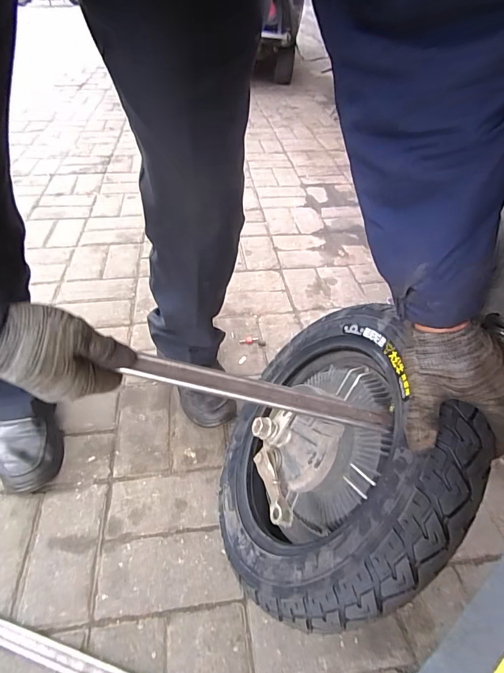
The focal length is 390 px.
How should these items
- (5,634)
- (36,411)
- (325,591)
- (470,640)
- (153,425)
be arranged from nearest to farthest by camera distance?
(470,640)
(325,591)
(5,634)
(36,411)
(153,425)

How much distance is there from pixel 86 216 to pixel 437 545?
143.7 cm

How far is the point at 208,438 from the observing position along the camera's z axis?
69.7cm

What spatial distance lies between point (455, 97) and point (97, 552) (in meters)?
0.64

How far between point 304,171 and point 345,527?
1.61 metres

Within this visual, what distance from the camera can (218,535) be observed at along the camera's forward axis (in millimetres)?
566

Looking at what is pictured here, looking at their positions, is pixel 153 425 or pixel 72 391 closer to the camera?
pixel 72 391

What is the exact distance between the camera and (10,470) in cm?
60.6

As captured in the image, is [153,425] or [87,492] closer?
[87,492]

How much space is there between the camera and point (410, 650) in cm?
47.0

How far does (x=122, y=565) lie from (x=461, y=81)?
632 mm

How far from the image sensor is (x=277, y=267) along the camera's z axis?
1128mm

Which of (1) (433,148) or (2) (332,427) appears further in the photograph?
(2) (332,427)

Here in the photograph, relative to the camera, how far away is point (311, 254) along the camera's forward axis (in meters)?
1.19

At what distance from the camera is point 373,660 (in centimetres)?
45.8

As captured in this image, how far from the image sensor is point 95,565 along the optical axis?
532 mm

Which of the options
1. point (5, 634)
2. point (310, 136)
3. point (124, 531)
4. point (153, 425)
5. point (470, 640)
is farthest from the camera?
point (310, 136)

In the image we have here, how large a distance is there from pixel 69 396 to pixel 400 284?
282 millimetres

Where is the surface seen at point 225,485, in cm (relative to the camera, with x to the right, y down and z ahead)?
(-3.8, 22.0, 56.0)

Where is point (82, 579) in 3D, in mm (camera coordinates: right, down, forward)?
(-232, 334, 518)

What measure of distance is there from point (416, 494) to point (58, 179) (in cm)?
176.1

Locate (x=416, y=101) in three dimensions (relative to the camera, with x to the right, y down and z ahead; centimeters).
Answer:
(9.8, -13.9, 24.0)

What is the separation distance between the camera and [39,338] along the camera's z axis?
0.29 metres
